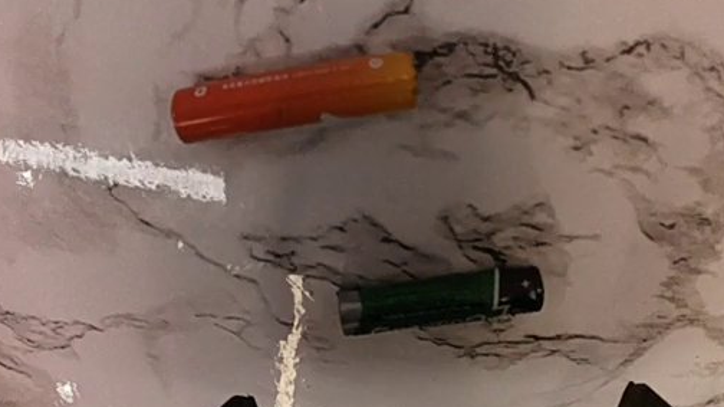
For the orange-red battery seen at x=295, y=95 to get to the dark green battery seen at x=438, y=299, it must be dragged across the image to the right.
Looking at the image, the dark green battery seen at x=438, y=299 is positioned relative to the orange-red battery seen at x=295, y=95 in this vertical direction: down.
